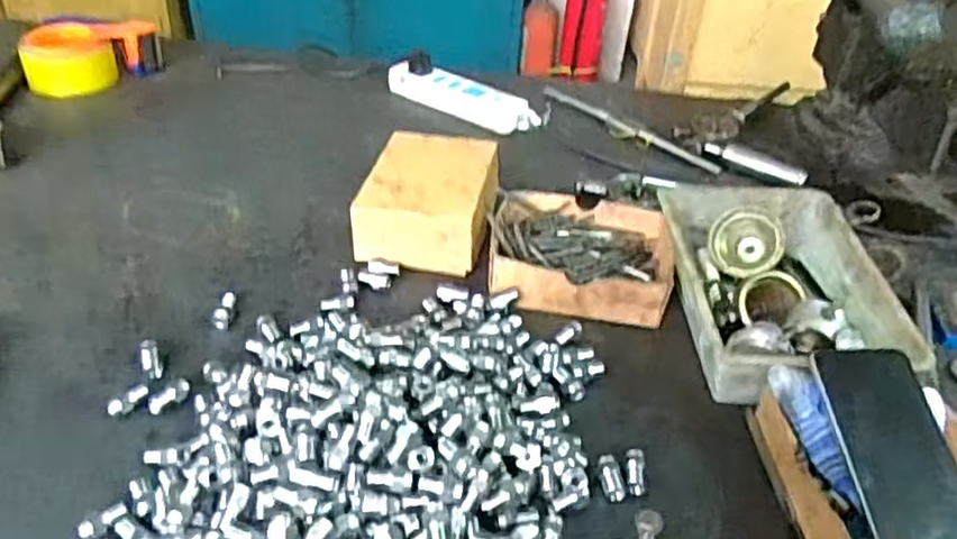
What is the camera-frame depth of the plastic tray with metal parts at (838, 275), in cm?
67.9
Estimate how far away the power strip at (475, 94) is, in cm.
98.5
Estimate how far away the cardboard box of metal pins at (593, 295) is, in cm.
72.2
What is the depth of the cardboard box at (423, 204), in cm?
76.6
